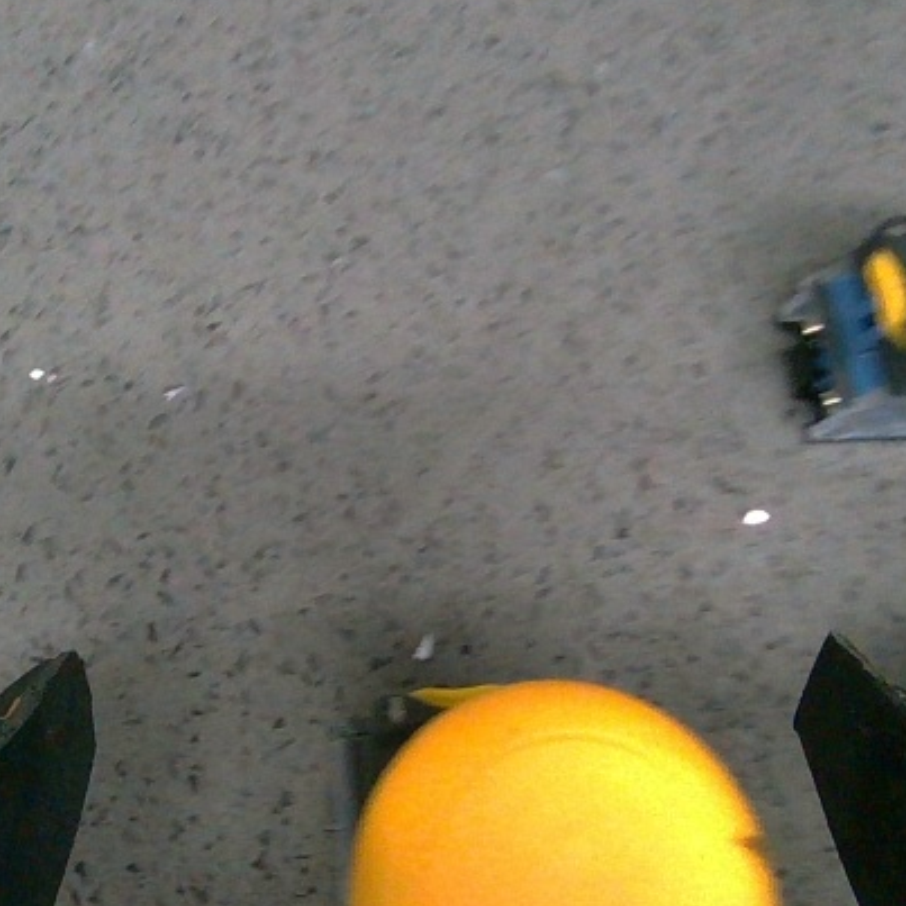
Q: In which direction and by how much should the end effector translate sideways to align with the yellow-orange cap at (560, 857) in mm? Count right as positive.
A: +7
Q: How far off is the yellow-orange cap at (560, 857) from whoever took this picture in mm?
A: 76
